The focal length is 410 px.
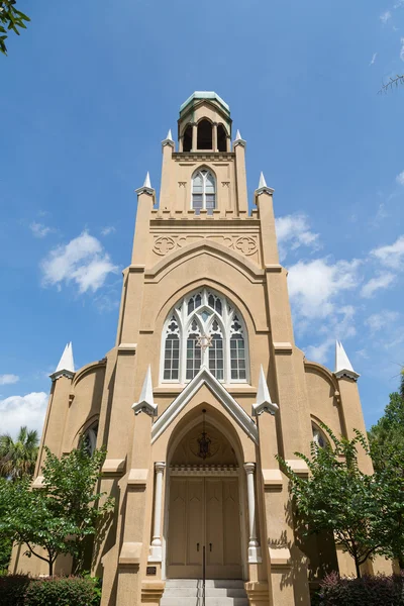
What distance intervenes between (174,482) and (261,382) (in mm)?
4775

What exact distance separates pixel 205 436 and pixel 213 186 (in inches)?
494

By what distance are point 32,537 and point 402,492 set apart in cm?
919

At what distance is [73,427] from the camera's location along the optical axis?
575 inches

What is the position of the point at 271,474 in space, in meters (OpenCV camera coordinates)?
(1.77, 4.38, 10.59)

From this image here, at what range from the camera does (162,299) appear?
1591 centimetres

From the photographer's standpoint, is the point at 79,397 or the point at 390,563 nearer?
the point at 390,563

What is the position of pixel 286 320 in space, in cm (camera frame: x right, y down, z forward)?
(308, 65, 1512)

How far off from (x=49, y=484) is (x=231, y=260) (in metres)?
10.2

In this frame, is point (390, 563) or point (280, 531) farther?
point (390, 563)

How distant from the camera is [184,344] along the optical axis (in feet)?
49.7

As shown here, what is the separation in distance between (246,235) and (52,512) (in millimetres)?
12216

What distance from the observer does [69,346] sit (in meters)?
16.1

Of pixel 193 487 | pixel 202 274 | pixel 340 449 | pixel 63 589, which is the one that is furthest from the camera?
pixel 202 274

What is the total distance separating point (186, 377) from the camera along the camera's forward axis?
14594 mm

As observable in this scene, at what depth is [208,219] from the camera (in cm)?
1783

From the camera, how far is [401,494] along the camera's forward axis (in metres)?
9.53

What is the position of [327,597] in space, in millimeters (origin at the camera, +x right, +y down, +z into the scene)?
(2741, 6418, 9023)

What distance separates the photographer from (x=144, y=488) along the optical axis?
34.1 feet

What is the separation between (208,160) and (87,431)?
562 inches

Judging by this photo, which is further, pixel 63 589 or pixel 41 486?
pixel 41 486

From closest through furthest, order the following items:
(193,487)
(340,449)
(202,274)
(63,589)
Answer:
(63,589) < (340,449) < (193,487) < (202,274)

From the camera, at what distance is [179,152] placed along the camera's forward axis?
2191 centimetres
